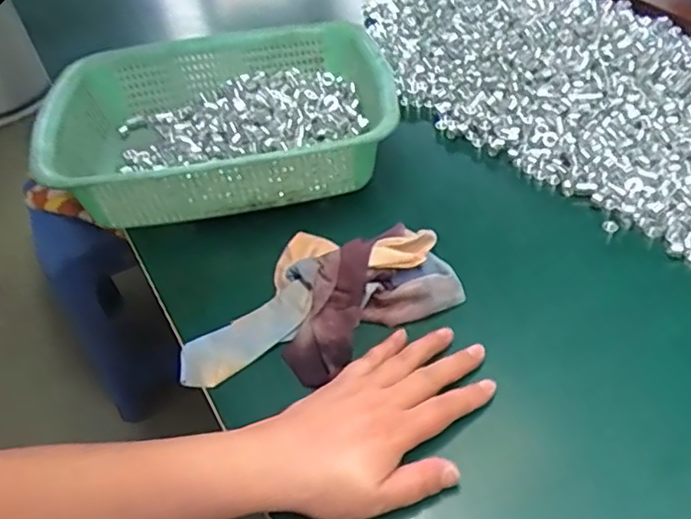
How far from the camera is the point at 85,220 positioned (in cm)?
106.5

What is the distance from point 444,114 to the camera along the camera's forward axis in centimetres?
61.6

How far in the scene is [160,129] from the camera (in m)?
0.640

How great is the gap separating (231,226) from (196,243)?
36 millimetres

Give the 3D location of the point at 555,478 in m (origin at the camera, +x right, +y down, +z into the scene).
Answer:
(0.128, 0.134, 0.362)

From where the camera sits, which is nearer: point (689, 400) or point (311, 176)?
point (689, 400)

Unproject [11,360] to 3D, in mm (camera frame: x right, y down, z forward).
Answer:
(-824, 250, 1534)

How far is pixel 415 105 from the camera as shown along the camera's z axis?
63.5cm

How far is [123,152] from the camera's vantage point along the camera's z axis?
2.006ft

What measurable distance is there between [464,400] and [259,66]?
433 mm

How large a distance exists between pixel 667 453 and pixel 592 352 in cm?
7.8

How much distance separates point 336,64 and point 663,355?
0.426m

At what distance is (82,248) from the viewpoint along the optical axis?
109.6cm

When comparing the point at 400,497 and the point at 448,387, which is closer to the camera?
the point at 400,497

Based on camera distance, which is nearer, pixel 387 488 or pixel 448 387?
pixel 387 488

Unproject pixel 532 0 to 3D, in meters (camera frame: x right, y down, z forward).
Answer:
(0.197, -0.272, 0.627)

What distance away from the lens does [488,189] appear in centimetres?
54.4

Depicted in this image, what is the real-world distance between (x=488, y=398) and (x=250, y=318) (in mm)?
187

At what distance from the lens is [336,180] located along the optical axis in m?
0.521

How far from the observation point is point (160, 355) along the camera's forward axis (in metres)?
1.458

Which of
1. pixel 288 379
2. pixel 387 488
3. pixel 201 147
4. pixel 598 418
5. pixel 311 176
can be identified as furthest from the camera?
pixel 201 147

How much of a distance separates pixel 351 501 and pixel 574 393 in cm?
16.4

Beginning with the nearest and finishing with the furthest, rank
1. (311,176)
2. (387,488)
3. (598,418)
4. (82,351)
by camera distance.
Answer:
(387,488) → (598,418) → (311,176) → (82,351)
